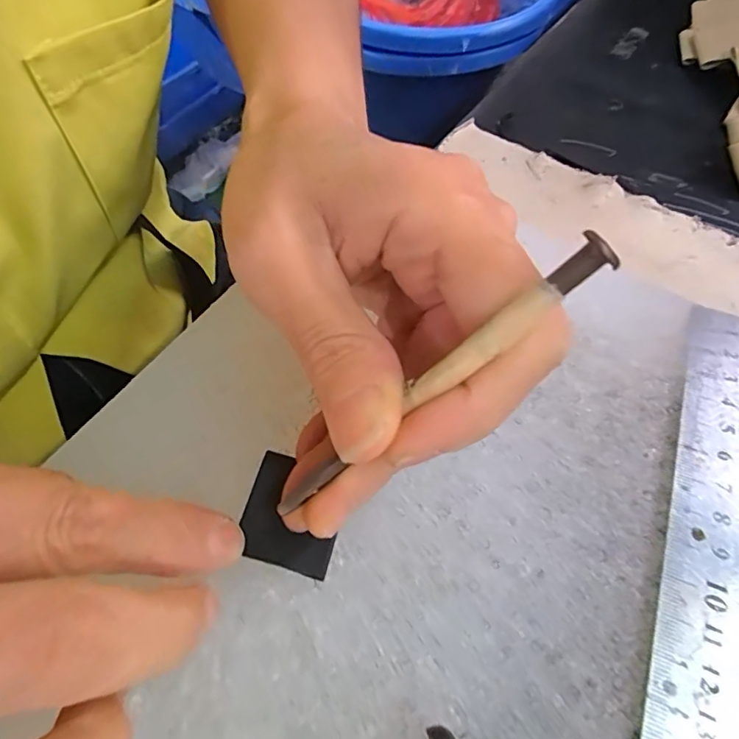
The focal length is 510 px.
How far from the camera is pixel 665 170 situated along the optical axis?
0.940 feet

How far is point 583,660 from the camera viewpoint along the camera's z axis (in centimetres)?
12.7

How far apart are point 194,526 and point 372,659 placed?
5.5 cm

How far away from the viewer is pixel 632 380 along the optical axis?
0.168 meters

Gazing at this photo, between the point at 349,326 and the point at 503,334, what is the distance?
0.111ft

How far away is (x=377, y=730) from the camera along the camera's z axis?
0.390 feet

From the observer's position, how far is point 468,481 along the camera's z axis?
0.150 metres

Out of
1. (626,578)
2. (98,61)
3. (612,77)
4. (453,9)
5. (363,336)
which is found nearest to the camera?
(363,336)

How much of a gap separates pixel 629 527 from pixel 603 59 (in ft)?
1.156

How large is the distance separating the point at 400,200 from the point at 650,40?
1.214 ft

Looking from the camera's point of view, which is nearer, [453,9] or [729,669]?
[729,669]

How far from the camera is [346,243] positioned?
4.67 inches

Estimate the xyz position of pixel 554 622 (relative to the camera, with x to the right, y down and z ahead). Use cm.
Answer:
(4.8, 6.5, 13.1)

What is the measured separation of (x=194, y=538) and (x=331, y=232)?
8.1cm

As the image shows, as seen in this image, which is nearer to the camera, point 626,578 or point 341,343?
point 341,343

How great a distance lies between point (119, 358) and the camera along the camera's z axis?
26.2 cm

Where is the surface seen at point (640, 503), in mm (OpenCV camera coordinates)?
(78, 39, 147)

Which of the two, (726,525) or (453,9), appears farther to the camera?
(453,9)

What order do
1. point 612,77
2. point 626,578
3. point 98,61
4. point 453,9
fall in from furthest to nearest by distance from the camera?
point 453,9 > point 612,77 > point 98,61 > point 626,578

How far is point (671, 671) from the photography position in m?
0.123

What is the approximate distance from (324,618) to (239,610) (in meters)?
0.022

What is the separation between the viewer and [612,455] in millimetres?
154

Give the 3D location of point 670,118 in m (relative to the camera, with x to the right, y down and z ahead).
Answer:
(0.188, -0.157, 0.319)
